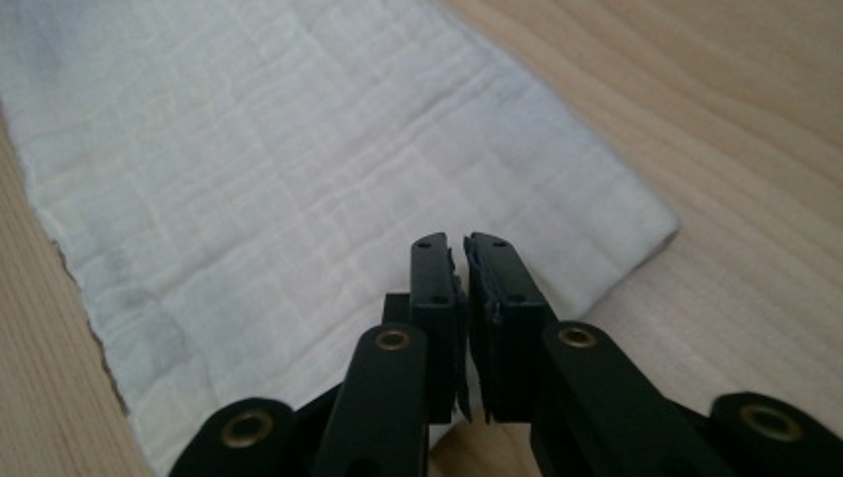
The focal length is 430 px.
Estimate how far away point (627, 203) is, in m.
0.12
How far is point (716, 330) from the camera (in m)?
0.11
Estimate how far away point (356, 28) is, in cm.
15.3
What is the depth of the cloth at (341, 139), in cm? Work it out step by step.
Actual span ≈ 15.6 cm
Edge pixels: (60, 247), (524, 70)
Span in pixels = √((524 - 60)² + (247 - 70)²) = 497 px
Distance from the camera = focal length × actual span / span in pixels = 430 × 15.6 / 497 = 13.5 cm
